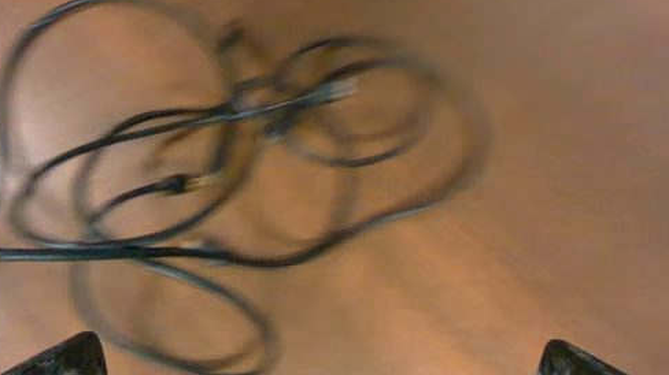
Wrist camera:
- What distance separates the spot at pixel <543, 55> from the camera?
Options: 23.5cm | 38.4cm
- 38.4cm
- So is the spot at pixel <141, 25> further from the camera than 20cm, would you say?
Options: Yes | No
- Yes
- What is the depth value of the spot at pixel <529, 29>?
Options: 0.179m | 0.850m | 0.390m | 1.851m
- 0.390m
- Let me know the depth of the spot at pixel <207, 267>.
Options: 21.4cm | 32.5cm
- 32.5cm
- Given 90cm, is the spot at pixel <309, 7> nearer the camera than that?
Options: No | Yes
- Yes
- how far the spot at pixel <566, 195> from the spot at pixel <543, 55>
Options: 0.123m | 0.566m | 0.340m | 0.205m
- 0.123m
